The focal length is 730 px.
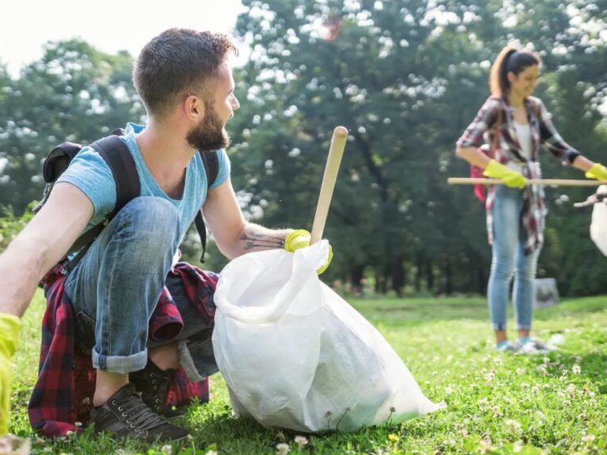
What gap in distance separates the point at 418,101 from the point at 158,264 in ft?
75.1

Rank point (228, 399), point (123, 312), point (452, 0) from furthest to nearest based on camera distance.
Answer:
point (452, 0), point (228, 399), point (123, 312)

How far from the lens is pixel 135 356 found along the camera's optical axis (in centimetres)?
225

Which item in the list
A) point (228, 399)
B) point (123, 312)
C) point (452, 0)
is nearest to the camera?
point (123, 312)

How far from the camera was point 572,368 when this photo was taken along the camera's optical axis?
328 cm

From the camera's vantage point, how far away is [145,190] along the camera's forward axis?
7.80 ft

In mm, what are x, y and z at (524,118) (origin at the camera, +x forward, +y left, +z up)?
(4747, -1420, 701)

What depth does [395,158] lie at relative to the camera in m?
24.0

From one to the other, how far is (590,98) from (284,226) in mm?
9591

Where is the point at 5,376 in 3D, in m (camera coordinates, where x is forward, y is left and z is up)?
(1.46, 0.61, -0.30)

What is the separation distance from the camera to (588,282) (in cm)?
1923

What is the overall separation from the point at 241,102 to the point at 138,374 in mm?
21750

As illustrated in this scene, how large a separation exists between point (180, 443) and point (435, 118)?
878 inches

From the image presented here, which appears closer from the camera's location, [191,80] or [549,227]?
[191,80]

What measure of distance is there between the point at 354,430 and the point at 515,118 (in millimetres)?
3054

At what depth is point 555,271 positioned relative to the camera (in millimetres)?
22210

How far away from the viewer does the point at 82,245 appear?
2.37m

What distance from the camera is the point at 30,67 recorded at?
2893cm

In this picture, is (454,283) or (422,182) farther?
(454,283)

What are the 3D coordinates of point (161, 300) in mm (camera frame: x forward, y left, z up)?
(2517, 493, -255)

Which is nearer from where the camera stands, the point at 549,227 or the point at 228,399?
the point at 228,399

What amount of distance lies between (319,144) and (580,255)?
28.7 ft

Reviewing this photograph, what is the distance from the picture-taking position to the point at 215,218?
281 centimetres
